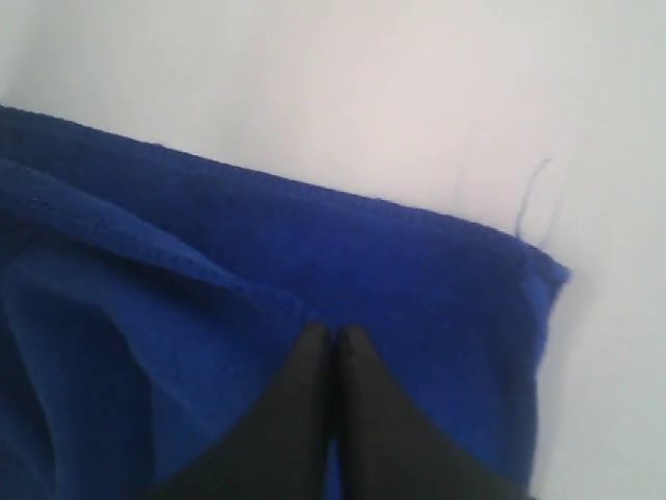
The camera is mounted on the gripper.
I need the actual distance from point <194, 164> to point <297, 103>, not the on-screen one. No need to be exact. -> ~49 millimetres
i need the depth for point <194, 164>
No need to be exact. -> ~211 millimetres
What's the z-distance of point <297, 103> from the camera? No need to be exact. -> ~207 millimetres
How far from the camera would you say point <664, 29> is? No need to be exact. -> ~185 millimetres
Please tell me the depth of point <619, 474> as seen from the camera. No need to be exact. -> ~171 millimetres
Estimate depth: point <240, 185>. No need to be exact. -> ~205 millimetres
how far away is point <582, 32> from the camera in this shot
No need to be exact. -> ~190 millimetres
